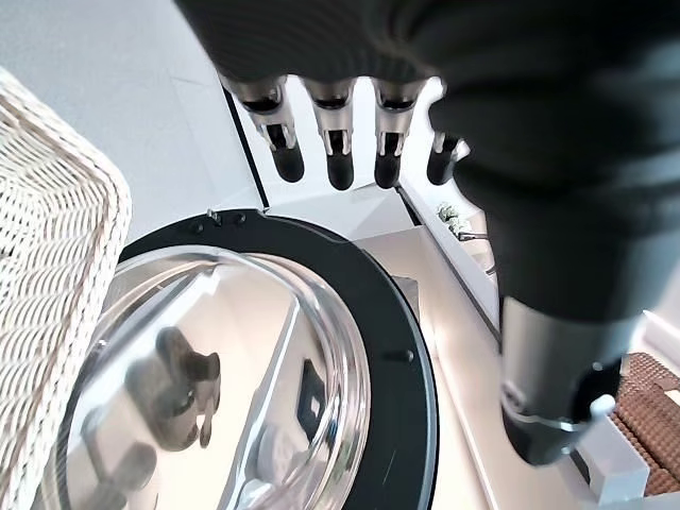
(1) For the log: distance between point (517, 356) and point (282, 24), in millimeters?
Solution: 85
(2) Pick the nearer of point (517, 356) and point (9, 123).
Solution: point (517, 356)
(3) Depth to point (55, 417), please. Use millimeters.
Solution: 194
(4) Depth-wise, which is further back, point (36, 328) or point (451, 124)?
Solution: point (36, 328)
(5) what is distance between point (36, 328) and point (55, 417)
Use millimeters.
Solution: 61
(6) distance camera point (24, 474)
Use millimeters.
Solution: 175
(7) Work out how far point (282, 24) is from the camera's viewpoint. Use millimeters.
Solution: 66
